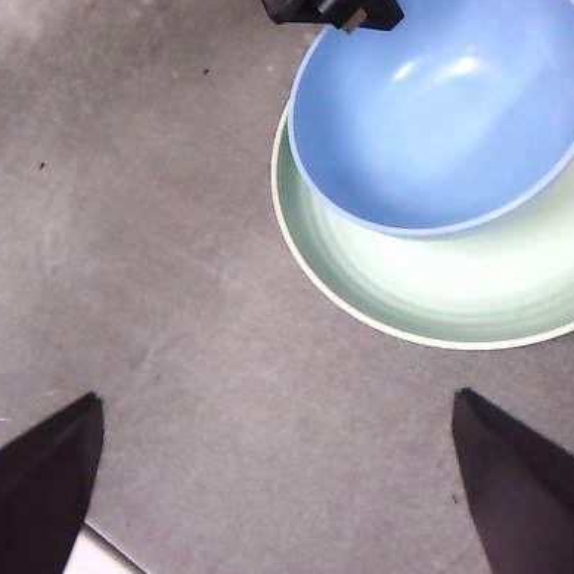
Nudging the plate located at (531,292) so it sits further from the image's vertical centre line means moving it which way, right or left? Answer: right
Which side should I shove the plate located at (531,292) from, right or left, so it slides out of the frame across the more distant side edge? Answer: right
